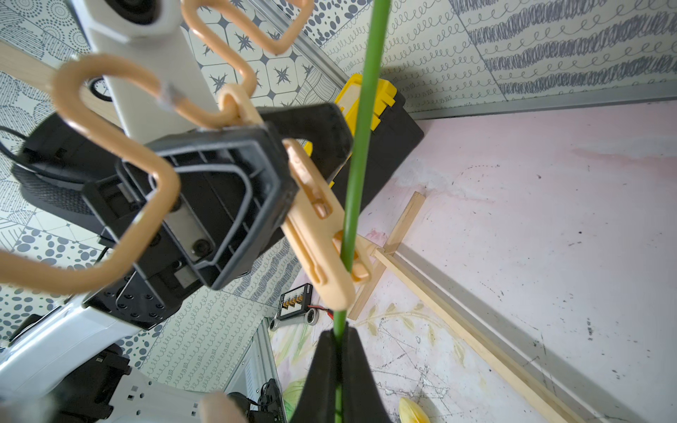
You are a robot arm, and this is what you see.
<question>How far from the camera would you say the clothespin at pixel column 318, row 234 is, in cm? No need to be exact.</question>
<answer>Roughly 8 cm.</answer>
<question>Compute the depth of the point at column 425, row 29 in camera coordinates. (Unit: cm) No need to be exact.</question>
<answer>About 41 cm.</answer>
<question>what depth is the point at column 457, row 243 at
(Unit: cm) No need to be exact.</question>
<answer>It's about 38 cm away.</answer>
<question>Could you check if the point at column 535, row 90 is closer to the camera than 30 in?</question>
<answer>yes</answer>
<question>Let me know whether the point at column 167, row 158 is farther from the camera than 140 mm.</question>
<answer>no</answer>
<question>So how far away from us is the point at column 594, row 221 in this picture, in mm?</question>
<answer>I'd say 268 mm.</answer>
